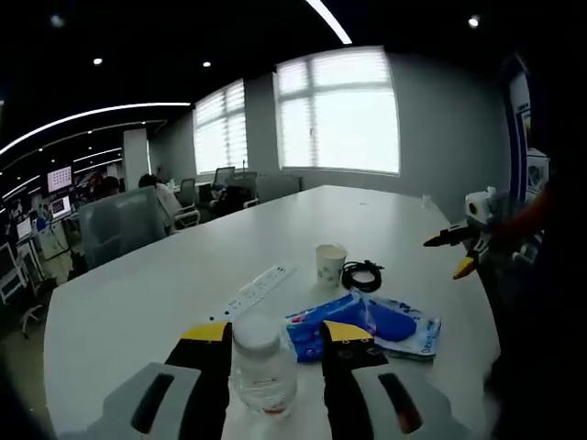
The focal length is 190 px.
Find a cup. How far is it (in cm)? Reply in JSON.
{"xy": [330, 264], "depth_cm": 41.0}
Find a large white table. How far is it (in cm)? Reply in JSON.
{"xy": [138, 302], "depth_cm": 37.9}
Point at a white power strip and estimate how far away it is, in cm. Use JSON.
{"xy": [257, 289], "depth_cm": 43.9}
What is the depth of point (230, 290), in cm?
44.0
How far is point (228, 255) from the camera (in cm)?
60.0
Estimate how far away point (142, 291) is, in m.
0.426
